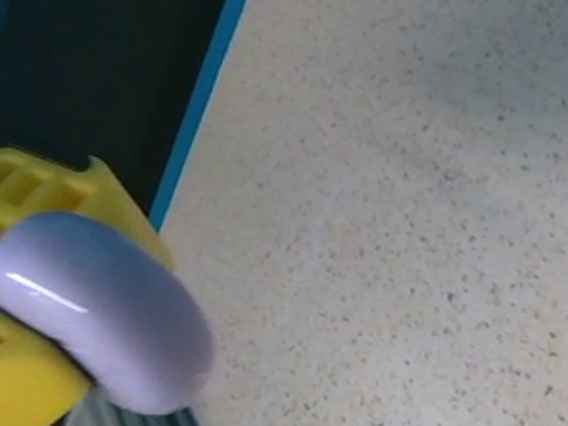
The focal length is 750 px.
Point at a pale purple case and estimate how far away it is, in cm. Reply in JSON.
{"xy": [98, 309], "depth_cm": 13.4}
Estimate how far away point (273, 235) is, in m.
0.507
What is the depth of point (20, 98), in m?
0.664
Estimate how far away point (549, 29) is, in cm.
33.3
